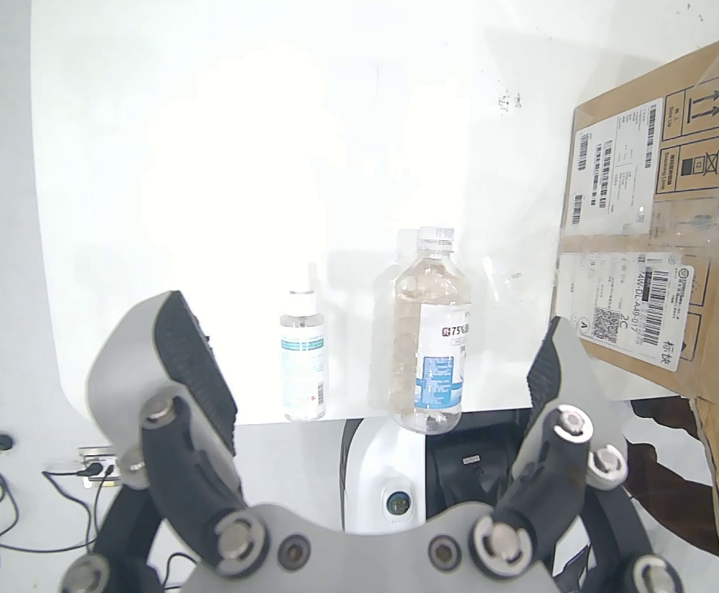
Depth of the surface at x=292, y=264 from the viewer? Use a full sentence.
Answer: The surface at x=292, y=264 is at a depth of 0.324 metres.
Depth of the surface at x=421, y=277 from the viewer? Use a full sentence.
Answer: The surface at x=421, y=277 is at a depth of 0.302 metres.
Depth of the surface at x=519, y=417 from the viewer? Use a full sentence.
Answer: The surface at x=519, y=417 is at a depth of 0.817 metres.
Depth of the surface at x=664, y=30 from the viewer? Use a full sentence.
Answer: The surface at x=664, y=30 is at a depth of 0.333 metres.
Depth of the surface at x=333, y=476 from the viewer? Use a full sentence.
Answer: The surface at x=333, y=476 is at a depth of 1.021 metres.
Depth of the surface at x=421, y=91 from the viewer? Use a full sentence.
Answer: The surface at x=421, y=91 is at a depth of 0.315 metres.
